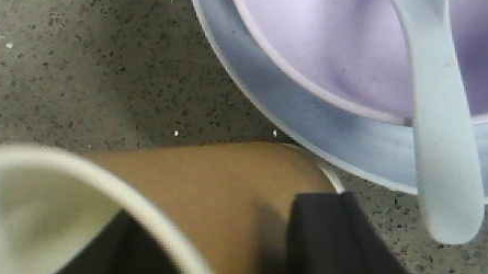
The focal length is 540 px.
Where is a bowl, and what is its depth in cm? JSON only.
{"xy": [311, 3], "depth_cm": 21.9}
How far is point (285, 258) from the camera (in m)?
0.105
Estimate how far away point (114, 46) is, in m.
0.254
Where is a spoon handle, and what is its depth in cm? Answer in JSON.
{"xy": [451, 190], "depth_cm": 15.2}
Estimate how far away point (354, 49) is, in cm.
21.4
